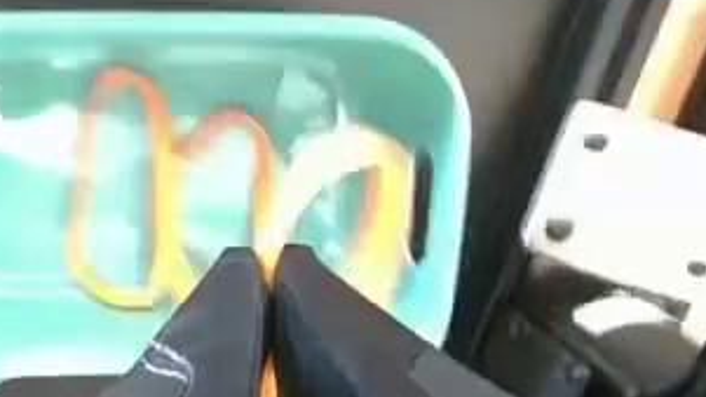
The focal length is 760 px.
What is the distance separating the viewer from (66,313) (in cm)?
24.2

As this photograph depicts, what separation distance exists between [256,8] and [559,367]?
0.143 meters

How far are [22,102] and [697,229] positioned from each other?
0.745 ft

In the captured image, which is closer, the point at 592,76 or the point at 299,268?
the point at 299,268

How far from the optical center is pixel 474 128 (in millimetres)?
276

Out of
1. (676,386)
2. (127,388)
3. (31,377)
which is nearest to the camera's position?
(127,388)

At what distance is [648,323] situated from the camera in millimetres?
239

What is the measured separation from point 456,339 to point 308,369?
0.206 metres

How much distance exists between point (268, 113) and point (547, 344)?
11.1cm

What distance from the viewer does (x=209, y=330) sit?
77 mm

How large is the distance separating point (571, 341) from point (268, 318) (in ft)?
0.547

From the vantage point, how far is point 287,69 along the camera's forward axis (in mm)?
243

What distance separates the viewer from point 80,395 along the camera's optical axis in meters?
0.262

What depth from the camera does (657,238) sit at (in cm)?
27.6

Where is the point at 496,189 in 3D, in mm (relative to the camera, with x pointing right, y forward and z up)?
(48, 281, 4)

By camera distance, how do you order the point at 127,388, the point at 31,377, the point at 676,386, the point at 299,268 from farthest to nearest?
the point at 31,377
the point at 676,386
the point at 299,268
the point at 127,388

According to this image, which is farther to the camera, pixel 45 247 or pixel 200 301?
pixel 45 247

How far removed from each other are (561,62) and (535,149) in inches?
1.24

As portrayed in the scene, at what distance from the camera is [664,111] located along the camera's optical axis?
279 millimetres

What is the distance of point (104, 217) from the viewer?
9.47 inches

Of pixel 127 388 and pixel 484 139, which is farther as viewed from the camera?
pixel 484 139

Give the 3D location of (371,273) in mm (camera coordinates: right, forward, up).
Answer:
(5, 248, -24)

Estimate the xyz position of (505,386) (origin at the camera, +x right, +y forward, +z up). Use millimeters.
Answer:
(47, 262, -60)
